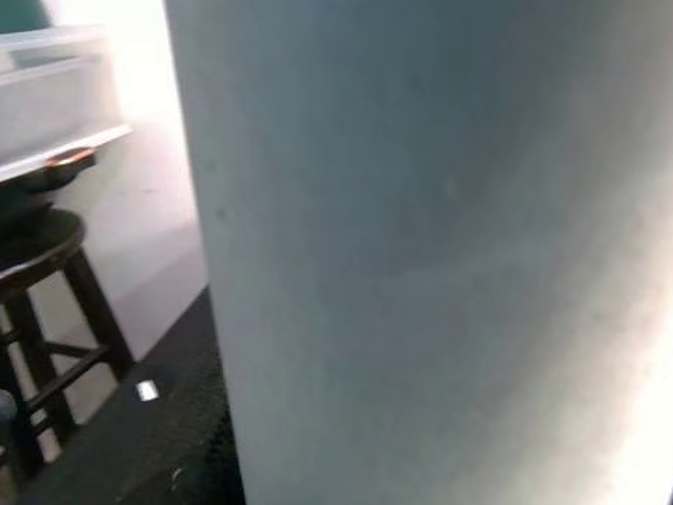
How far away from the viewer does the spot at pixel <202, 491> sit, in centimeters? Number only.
6.7
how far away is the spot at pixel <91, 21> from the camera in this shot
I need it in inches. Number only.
30.6
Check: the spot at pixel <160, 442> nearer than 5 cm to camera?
no
